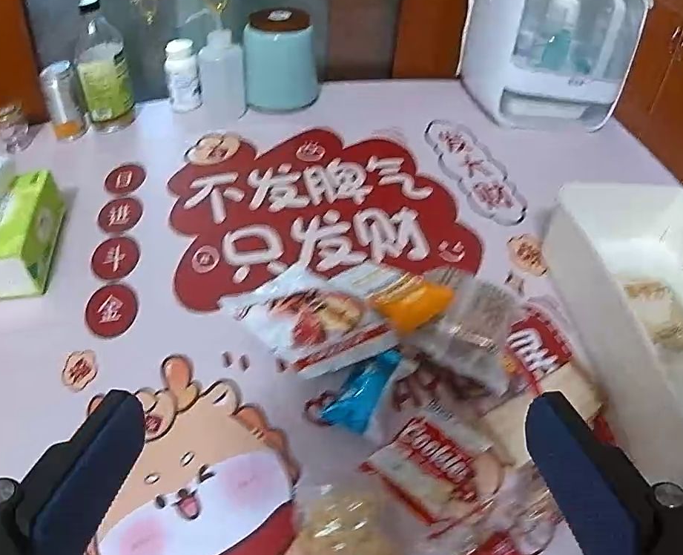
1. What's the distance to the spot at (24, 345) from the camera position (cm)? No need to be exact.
approximately 35 centimetres
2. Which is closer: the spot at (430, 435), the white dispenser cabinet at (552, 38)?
the spot at (430, 435)
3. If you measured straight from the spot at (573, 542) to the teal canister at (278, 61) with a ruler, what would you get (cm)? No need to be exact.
approximately 63 centimetres
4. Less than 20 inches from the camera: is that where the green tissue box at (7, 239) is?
yes
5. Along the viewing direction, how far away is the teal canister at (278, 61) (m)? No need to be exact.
approximately 0.56 metres
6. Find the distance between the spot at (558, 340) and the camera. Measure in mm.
approximately 406 millimetres
